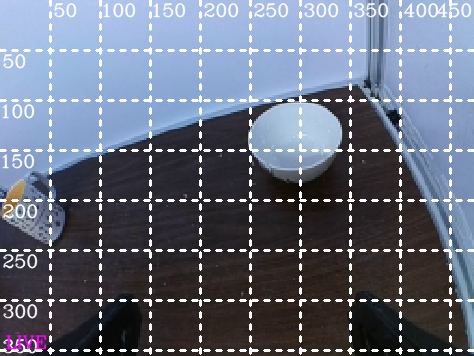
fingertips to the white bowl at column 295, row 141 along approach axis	283 millimeters
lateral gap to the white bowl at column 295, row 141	right by 76 millimeters
